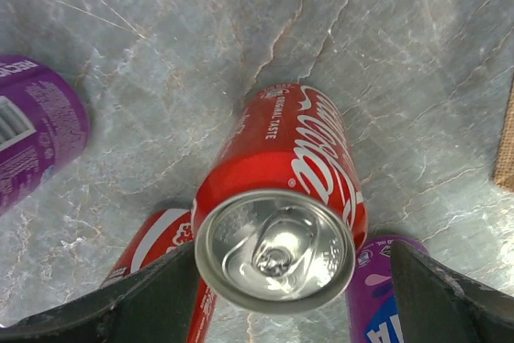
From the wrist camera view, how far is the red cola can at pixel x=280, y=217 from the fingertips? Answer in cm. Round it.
4 cm
